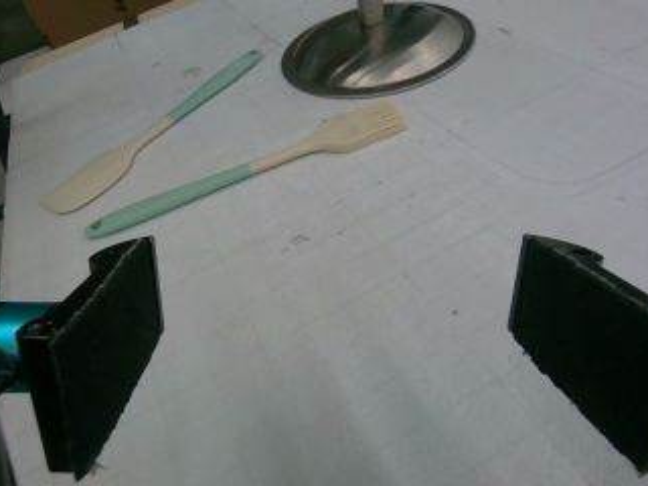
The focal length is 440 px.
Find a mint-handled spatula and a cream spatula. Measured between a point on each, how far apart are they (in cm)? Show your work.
Mint-handled spatula: at (98, 177), depth ≈ 30.7 cm
Cream spatula: at (347, 132), depth ≈ 26.6 cm
Difference across the image ≈ 17.0 cm
Depth difference = 30.7 - 26.6 = 4.1 cm
Straight-line distance = sqrt(difference across the image^2 + depth difference^2) = sqrt(17.0^2 + 4.1^2) = 17.5 cm
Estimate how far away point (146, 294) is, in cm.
9.2
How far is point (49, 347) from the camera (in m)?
0.062
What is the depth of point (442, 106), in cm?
27.5
